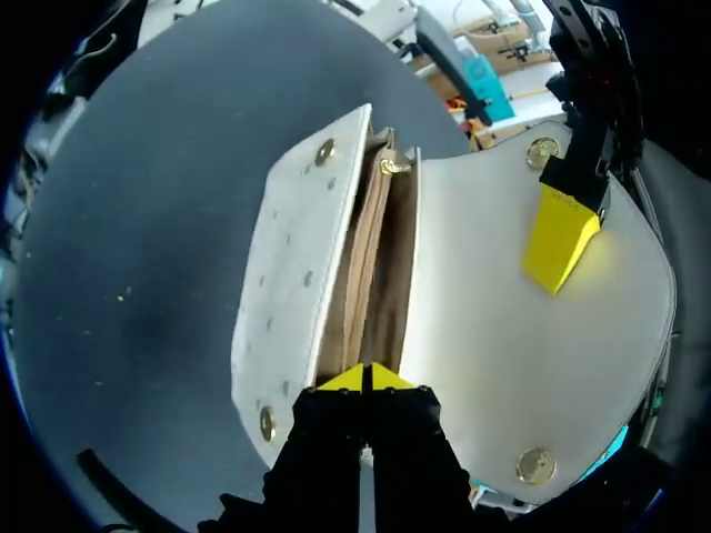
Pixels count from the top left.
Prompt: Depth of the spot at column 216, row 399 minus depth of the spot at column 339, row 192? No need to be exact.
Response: 0.04 meters

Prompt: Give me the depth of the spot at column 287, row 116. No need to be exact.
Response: 0.20 meters

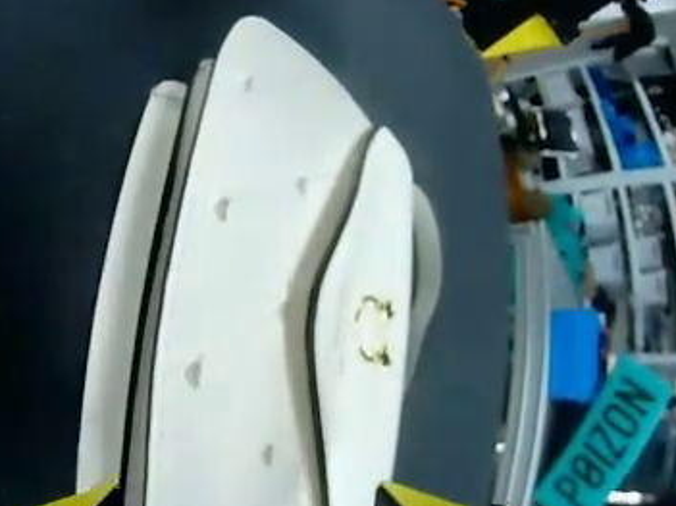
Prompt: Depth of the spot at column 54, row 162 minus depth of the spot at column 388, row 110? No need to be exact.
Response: -0.20 meters

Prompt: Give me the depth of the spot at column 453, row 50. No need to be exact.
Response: 0.52 meters

